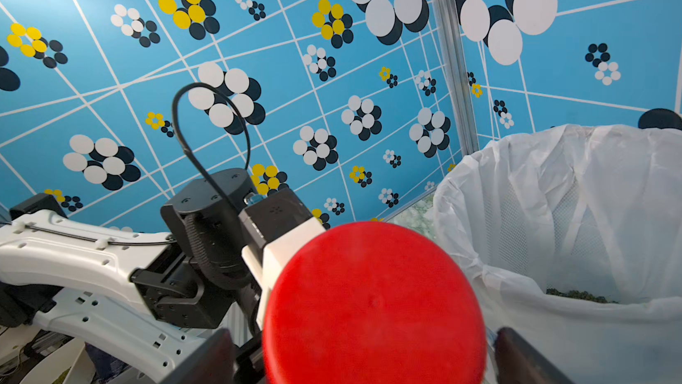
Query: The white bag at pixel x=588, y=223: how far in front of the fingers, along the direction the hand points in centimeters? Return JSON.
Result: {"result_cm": 23.1}
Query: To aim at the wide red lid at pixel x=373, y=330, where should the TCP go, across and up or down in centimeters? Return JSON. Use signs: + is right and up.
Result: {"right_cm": 0.4, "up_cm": 2.3}
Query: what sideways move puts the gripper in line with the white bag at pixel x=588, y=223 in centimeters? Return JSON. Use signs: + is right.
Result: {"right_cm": 28.7}
